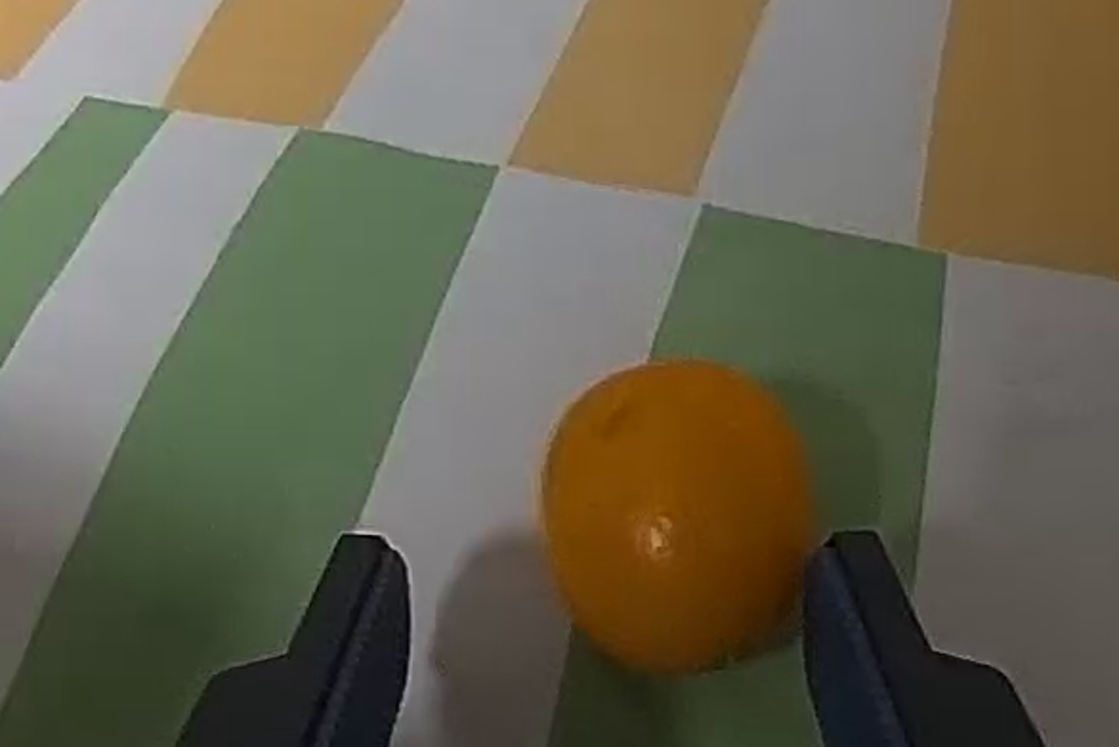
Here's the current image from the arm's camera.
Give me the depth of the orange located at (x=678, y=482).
4.8 inches

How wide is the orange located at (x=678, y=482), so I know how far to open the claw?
1.2 inches

